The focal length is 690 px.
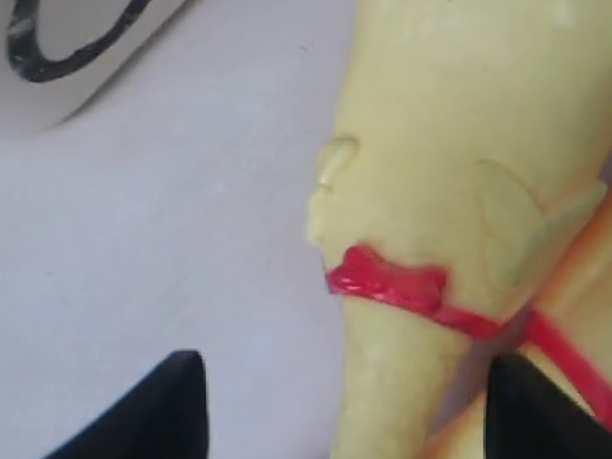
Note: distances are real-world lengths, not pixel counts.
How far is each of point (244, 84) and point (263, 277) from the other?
0.249ft

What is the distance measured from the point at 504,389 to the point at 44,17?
17.8 cm

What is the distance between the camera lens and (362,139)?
0.20 meters

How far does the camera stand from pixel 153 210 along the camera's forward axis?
0.27 m

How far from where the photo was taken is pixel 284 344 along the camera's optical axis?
25.2 cm

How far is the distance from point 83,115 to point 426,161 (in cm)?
15.6

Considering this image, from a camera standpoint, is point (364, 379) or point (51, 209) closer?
point (364, 379)

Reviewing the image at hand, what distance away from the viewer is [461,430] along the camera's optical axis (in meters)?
0.20

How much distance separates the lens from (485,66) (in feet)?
0.60

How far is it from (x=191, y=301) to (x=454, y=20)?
0.14 metres

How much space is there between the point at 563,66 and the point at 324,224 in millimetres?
77

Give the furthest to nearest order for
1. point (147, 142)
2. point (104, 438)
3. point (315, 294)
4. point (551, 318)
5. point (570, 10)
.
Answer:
point (147, 142)
point (315, 294)
point (551, 318)
point (570, 10)
point (104, 438)

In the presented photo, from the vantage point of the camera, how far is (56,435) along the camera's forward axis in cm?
26.2

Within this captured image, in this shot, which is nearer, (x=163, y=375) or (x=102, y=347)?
(x=163, y=375)

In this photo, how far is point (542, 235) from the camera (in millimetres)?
176

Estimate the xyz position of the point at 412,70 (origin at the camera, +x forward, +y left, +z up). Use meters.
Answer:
(0.191, -0.030, 0.045)

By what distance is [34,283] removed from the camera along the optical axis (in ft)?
0.89

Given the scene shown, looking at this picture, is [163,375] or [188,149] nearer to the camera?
[163,375]

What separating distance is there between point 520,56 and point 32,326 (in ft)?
0.66

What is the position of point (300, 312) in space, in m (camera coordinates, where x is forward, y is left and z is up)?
(0.253, 0.002, -0.030)

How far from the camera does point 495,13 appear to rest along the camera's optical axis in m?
0.18

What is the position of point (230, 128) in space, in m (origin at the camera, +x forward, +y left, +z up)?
(0.268, 0.029, 0.039)

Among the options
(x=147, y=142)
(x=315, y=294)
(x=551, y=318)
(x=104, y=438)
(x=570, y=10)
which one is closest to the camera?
(x=104, y=438)
